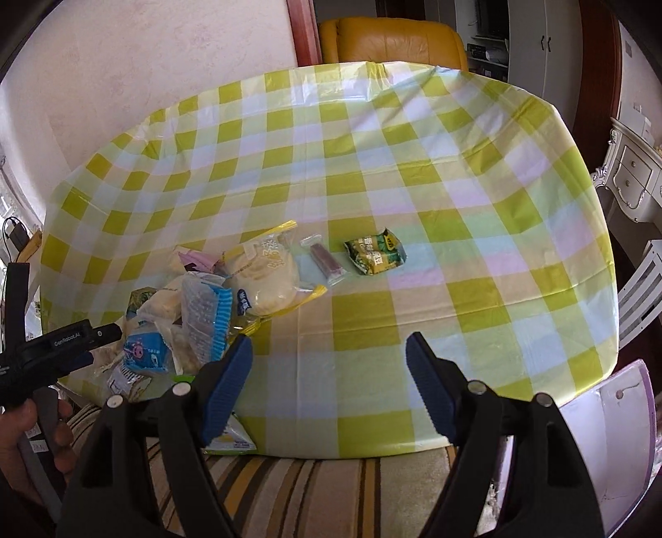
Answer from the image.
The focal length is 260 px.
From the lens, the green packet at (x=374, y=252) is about 24 centimetres away.
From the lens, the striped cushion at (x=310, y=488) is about 12 centimetres away.
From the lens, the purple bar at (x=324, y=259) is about 26 centimetres away.
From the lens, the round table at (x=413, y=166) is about 35 centimetres away.
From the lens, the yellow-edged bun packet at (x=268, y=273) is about 22 centimetres away.
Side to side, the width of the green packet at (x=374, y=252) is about 4 centimetres.
